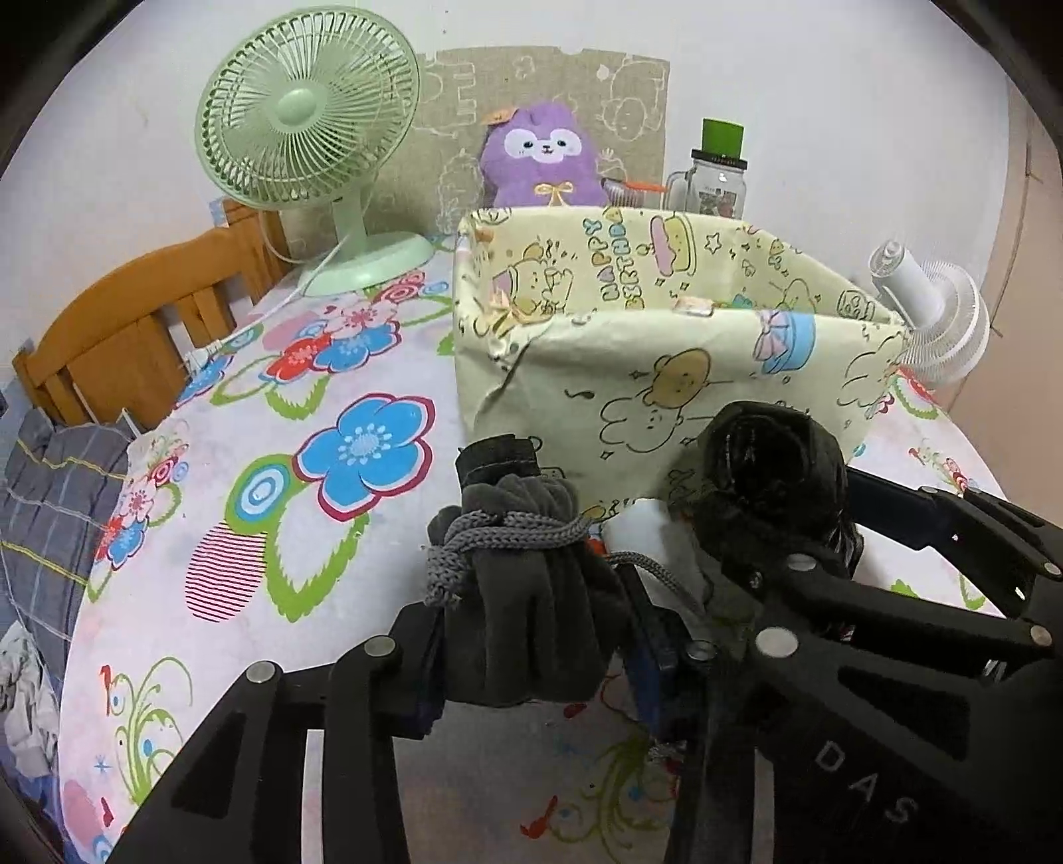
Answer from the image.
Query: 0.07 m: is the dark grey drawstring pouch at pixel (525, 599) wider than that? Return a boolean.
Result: false
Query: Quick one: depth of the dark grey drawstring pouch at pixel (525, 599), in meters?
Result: ~0.08 m
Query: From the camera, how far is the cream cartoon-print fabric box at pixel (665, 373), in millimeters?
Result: ~110 mm
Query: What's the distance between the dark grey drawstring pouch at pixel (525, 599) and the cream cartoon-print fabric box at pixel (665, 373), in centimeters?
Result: ~7 cm
